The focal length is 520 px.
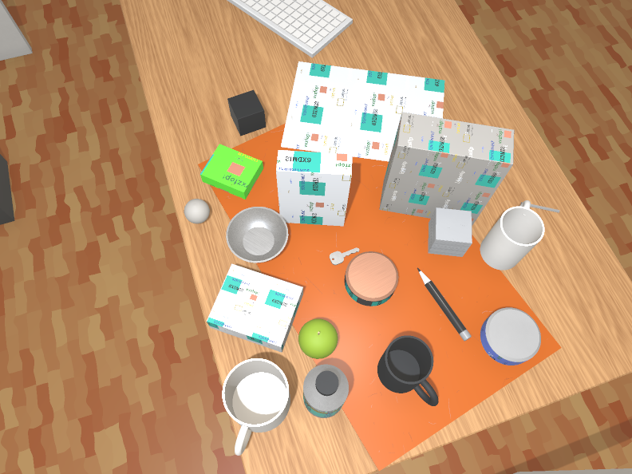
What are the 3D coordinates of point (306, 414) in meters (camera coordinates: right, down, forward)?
(-0.014, 0.265, 0.780)

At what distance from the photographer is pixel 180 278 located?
1848mm

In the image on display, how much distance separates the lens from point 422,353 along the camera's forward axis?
770 millimetres

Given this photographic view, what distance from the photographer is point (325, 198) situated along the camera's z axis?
82.3 cm

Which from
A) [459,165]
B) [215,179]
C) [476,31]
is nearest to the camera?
[459,165]

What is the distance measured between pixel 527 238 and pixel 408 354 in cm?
27.4

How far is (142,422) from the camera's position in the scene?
164.5 cm

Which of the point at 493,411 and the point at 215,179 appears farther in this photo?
the point at 215,179

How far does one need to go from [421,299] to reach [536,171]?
1.125 feet

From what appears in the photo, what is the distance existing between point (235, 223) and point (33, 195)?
1.441 metres

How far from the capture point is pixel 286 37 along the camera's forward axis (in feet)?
3.539

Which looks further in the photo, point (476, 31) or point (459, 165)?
point (476, 31)

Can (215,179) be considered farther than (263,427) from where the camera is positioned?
Yes

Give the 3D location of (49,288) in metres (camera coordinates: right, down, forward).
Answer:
(-0.927, 0.179, 1.822)

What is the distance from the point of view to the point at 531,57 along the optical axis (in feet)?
7.605

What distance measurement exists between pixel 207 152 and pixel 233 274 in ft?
0.875

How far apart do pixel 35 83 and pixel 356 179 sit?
1.846m

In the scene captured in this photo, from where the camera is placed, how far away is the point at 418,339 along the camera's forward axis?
29.30 inches

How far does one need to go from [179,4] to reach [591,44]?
2.001m

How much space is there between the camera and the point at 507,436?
5.418 ft

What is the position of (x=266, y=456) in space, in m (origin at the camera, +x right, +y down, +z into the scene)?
(-0.071, 0.317, 0.754)

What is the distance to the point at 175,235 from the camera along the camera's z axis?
191.7 centimetres

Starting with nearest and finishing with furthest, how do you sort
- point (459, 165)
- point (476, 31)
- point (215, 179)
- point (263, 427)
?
1. point (263, 427)
2. point (459, 165)
3. point (215, 179)
4. point (476, 31)
